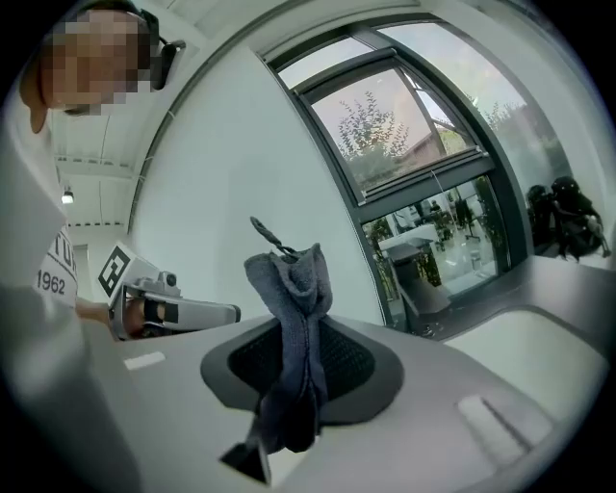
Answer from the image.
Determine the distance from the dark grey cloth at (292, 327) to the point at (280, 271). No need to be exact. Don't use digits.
Four centimetres
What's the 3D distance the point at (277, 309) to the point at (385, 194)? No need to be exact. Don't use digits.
Sixty-two centimetres
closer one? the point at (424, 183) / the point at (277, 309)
The point at (277, 309)
